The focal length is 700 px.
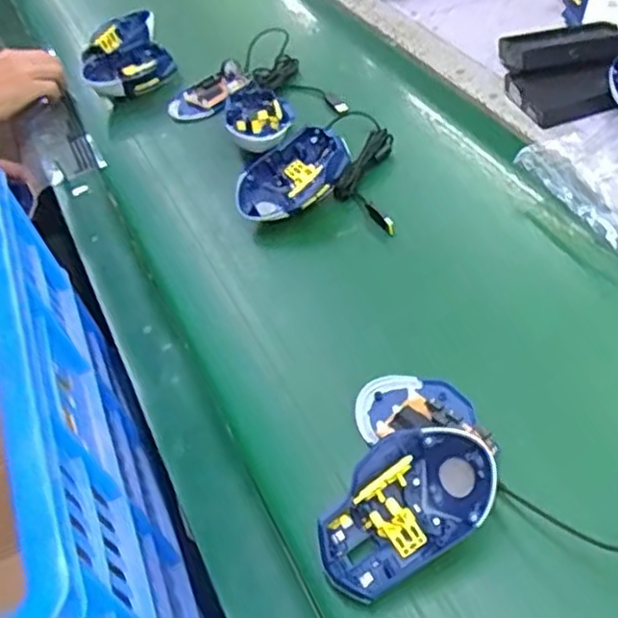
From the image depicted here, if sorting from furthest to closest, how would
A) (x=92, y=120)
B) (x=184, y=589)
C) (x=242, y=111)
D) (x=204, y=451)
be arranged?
1. (x=92, y=120)
2. (x=242, y=111)
3. (x=184, y=589)
4. (x=204, y=451)

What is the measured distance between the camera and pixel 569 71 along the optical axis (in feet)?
2.467

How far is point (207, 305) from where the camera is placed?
0.629 meters

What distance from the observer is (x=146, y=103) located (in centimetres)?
89.8

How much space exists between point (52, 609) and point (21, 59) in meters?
0.748

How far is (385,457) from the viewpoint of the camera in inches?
17.29

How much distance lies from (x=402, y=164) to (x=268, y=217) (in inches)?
6.05

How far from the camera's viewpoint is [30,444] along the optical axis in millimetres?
385

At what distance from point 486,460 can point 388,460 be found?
62 millimetres

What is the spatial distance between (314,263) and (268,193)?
0.095 meters

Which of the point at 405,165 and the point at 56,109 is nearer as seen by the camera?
the point at 405,165

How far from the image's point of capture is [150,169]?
2.666ft

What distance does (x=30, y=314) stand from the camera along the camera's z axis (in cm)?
53.6

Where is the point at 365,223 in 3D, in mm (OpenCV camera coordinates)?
(57, -83, 680)

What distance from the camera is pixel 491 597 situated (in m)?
0.515

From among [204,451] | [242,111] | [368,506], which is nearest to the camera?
[368,506]

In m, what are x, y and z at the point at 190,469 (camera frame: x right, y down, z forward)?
(-0.083, 0.116, 0.527)

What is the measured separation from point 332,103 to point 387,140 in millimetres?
123

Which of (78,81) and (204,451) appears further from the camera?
(78,81)

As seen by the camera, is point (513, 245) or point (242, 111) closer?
point (513, 245)

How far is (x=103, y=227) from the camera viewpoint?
0.753m

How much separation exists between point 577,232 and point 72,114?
2.102 ft

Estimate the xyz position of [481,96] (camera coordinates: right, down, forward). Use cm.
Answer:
(20.1, -24.7, 79.4)
